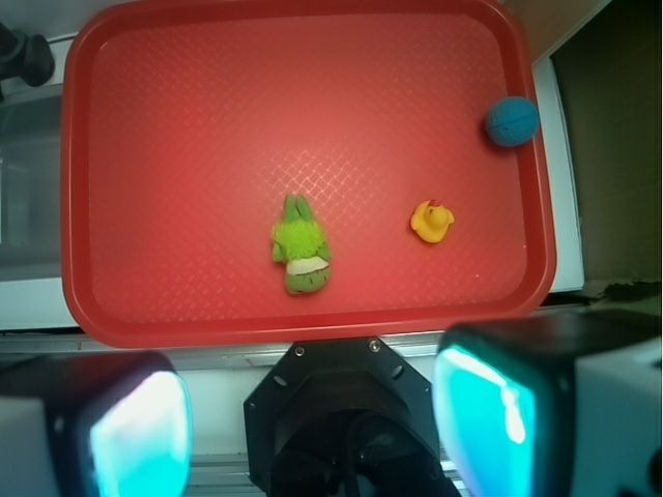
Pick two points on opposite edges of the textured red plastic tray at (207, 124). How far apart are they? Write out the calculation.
Physical size: about 40.1 cm
Edge pixels: (61, 173), (545, 173)
Size in pixels = 545 - 61 = 484 px
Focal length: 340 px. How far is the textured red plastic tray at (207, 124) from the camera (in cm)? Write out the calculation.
Distance from the camera = focal length * physical size / size in pixels = 340 * 40.1 / 484 = 28.2 cm
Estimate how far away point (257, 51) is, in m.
0.291
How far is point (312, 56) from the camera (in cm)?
29.2
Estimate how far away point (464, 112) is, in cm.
29.5
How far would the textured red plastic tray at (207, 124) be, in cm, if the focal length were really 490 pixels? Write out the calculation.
Distance from the camera = focal length * physical size / size in pixels = 490 * 40.1 / 484 = 40.6 cm
